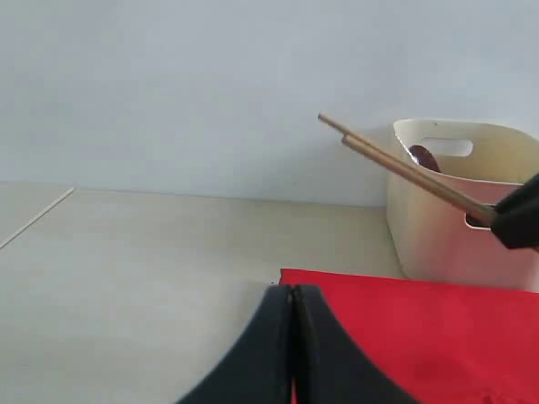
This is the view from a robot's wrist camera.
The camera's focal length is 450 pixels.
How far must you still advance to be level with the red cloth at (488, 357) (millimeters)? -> Approximately 217 mm.
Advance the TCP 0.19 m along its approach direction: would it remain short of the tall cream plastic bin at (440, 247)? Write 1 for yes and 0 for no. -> 1
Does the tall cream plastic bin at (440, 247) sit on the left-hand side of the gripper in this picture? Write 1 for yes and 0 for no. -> 0
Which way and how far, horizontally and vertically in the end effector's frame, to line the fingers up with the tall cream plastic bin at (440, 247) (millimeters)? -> You'd move 154 mm to the right and 139 mm down.
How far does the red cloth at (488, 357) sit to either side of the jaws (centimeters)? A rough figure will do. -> From here, 17 cm to the right.
